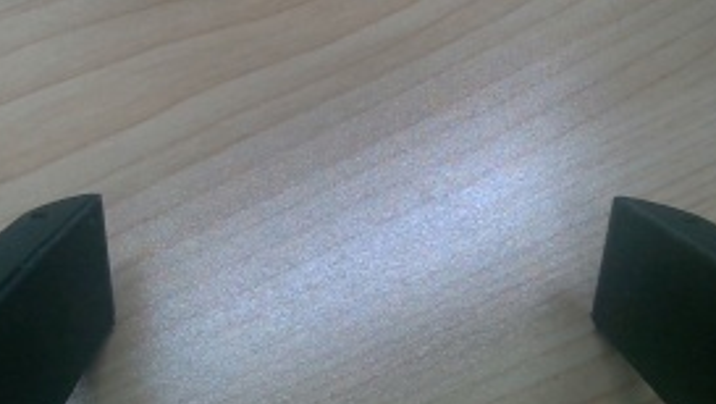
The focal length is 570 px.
> Please tell me whether the point at [295, 158] or the point at [696, 232] is farther from the camera.
It would be the point at [295, 158].
> Please tell me whether the point at [656, 373] or the point at [192, 384] is farther from the camera.
It would be the point at [192, 384].
> Find the depth of the point at [305, 334].
Estimated at 5.0 inches.
